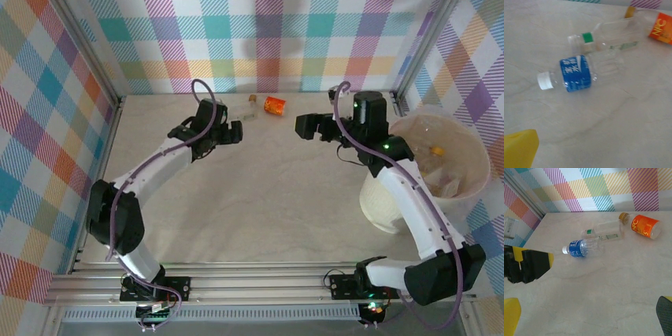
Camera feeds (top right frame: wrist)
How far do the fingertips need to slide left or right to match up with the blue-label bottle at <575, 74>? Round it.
Left by 5 centimeters.
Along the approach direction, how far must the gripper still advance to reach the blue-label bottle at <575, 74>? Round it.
Around 15 centimeters.
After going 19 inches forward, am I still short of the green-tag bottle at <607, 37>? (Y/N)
N.
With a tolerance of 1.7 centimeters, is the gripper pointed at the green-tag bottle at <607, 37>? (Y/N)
N.
